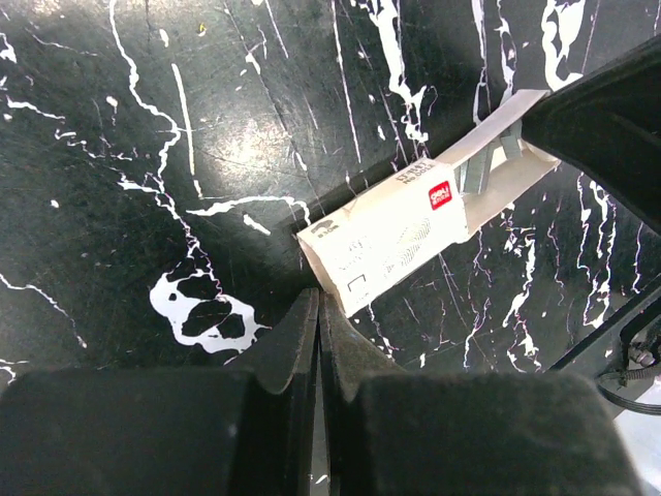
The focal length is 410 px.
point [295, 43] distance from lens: 11.3 cm
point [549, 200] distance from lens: 19.2 cm
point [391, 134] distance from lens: 13.9 cm
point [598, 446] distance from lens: 3.0 cm
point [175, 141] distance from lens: 10.9 cm
